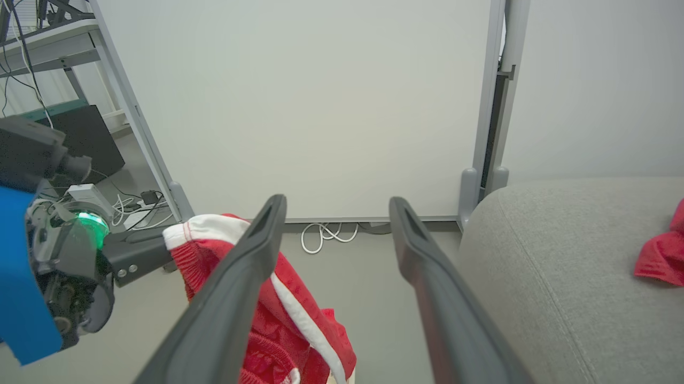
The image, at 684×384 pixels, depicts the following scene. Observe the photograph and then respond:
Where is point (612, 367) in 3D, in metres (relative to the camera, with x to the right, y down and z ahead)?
(0.217, 0.141, 0.190)

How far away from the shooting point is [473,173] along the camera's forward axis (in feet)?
2.37

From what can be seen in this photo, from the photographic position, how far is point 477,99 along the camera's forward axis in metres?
0.63

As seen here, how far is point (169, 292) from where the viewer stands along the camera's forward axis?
774mm

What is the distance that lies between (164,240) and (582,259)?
399 mm

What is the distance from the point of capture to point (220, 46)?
65.2 cm

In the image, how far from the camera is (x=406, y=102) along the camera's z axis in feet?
2.15

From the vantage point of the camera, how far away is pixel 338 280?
0.74m

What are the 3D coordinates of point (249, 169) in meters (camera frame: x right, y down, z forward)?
(-0.282, -0.067, 0.824)

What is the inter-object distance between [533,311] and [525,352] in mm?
42

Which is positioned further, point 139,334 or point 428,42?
point 139,334

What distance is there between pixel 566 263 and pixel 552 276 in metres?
0.02

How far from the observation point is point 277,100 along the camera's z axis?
2.298 ft

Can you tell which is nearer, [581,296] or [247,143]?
[581,296]

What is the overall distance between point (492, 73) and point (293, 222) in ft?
2.36

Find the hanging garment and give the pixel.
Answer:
(299, 325)

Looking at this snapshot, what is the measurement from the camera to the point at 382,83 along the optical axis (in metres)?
0.64

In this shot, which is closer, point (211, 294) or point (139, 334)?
point (211, 294)
